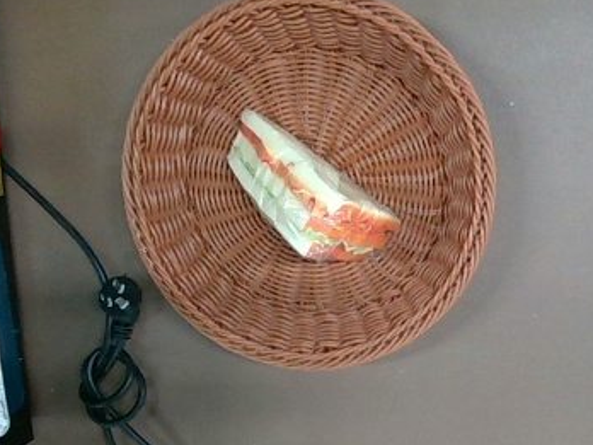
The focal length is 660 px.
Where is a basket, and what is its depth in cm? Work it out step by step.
Position in the image: (333, 63)
Opposite edges: (123, 176), (495, 176)
Span in pixels = 495 - 123 = 372 px
Real span ≈ 29.1 cm
Distance = focal length × real span / span in pixels = 660 × 29.1 / 372 = 51.6 cm
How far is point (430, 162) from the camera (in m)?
0.54
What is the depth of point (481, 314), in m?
0.58
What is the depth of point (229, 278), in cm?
57.3
